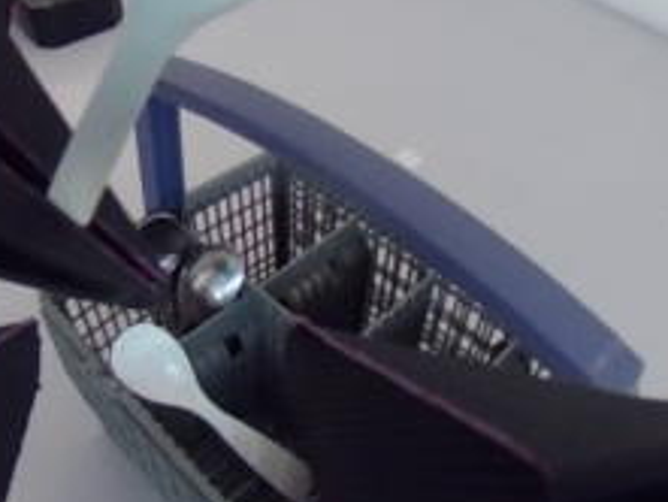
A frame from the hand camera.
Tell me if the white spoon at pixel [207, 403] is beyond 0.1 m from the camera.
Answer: yep
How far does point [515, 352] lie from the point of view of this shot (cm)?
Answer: 32.3 cm
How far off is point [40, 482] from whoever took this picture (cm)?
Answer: 34.1 cm
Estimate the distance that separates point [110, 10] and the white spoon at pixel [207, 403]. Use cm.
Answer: 52.3 cm
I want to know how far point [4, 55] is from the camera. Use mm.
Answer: 135 mm
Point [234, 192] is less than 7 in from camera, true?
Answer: nope
